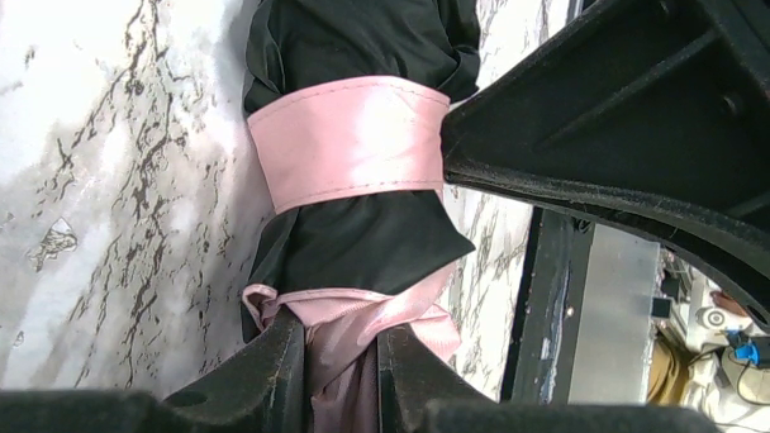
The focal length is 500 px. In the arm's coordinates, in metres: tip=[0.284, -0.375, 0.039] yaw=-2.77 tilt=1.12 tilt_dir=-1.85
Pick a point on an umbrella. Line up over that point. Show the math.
Umbrella: at (366, 31)
Spot straight below the gripper: (346, 307)
Error right in the image ≈ -0.008 m (measured in the arm's xy plane; from this camera angle, the point appears right of the landing spot)
Error up in the image ≈ 0.077 m
Image right, in the arm's axes = (cos(yaw), sin(yaw)) = (cos(-2.77), sin(-2.77)) = (-0.932, -0.363)
Image up, in the arm's axes = (-sin(yaw), cos(yaw)) = (0.363, -0.932)
Move = error right × image right + error up × image up = -0.008 × (-0.932, -0.363) + 0.077 × (0.363, -0.932) = (0.035, -0.069) m
New position = tip + move = (0.284, -0.375) + (0.035, -0.069) = (0.319, -0.444) m
Length of the move = √(0.035² + (-0.069)²) = 0.077 m
Lined up already (within 0.02 m)? 0.077 ≥ 0.02, so no
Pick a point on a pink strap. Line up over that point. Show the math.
Pink strap: at (352, 137)
Spot straight below the gripper: (346, 307)
Error right in the image ≈ -0.013 m
Error up in the image ≈ 0.048 m
Image right, in the arm's axes = (cos(yaw), sin(yaw)) = (cos(-2.77), sin(-2.77)) = (-0.932, -0.363)
Image up, in the arm's axes = (-sin(yaw), cos(yaw)) = (0.363, -0.932)
Move = error right × image right + error up × image up = -0.013 × (-0.932, -0.363) + 0.048 × (0.363, -0.932) = (0.030, -0.040) m
New position = tip + move = (0.284, -0.375) + (0.030, -0.040) = (0.314, -0.415) m
Length of the move = √(0.030² + (-0.040)²) = 0.050 m
Lined up already (within 0.02 m)? 0.050 ≥ 0.02, so no
